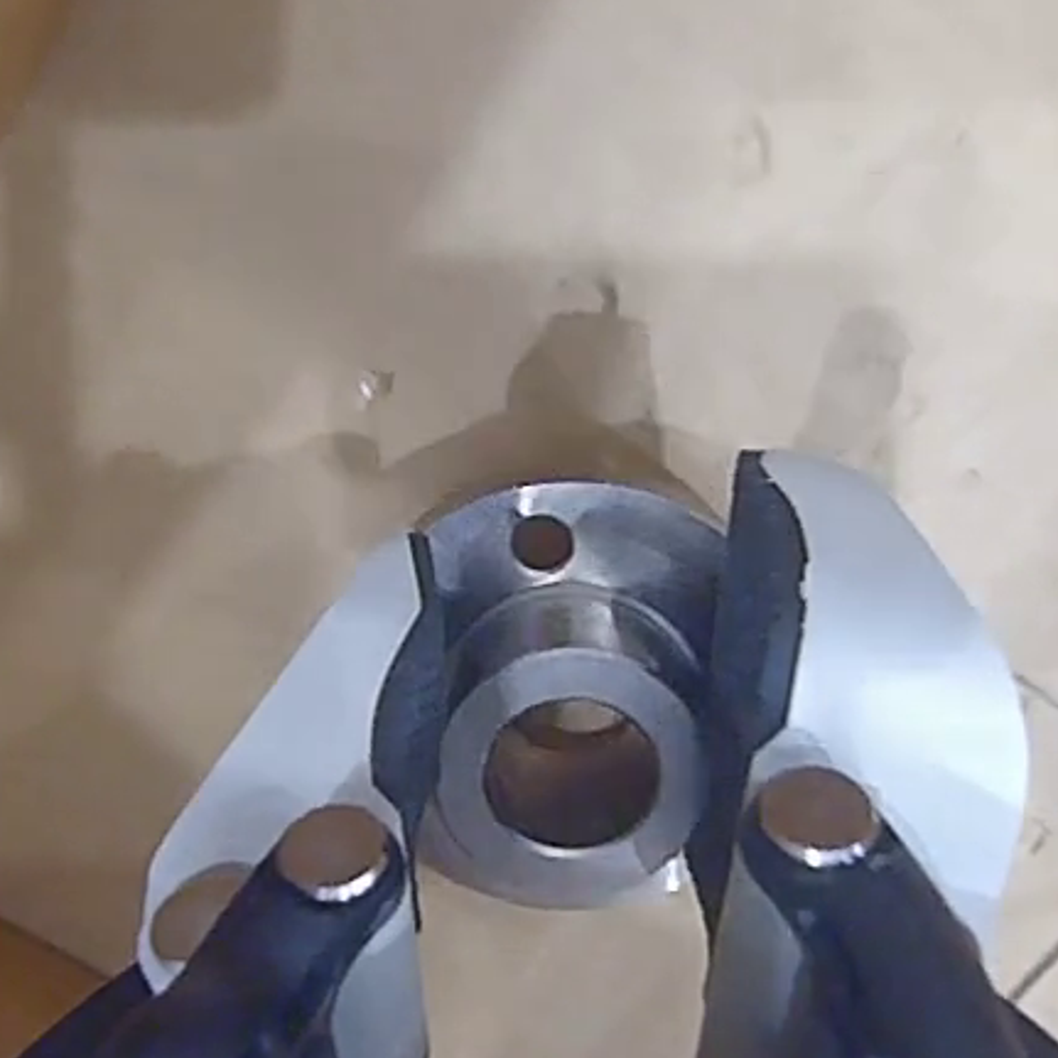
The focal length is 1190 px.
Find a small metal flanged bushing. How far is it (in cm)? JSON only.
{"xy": [565, 759], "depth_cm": 13.6}
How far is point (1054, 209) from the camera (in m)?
0.14
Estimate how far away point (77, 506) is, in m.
0.15
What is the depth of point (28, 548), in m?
0.15
